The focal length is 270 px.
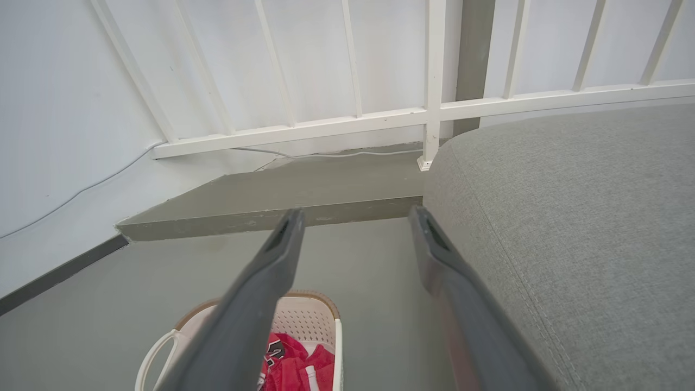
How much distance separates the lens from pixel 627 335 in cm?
16.3

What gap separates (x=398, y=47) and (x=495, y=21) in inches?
11.28

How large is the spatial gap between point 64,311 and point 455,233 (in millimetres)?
1000

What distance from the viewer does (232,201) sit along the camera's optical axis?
0.849m

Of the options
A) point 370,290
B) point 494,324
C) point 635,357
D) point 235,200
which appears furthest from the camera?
point 235,200

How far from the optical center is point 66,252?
76.1 centimetres

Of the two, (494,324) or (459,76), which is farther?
(459,76)

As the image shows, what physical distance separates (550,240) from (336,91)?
0.851 meters

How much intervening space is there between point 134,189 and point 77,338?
0.431 m

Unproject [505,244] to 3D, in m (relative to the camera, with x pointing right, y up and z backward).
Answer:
(0.154, -0.050, -0.259)

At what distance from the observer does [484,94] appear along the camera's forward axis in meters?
0.889

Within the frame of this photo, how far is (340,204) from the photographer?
2.468 ft

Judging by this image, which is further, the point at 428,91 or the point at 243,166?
the point at 243,166

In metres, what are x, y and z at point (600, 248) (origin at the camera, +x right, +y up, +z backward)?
(0.206, -0.045, -0.211)

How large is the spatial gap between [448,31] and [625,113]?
632 millimetres

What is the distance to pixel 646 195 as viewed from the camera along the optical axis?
232mm

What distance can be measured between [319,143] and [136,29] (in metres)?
0.625

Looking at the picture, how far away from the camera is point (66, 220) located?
0.734m

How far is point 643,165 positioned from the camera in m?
0.261

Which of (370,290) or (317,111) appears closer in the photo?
(370,290)

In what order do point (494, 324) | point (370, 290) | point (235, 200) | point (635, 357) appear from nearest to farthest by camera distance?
point (494, 324)
point (635, 357)
point (370, 290)
point (235, 200)

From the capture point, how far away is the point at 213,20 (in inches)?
31.55

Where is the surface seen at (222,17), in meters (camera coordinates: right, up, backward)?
(-0.398, 0.556, -0.818)
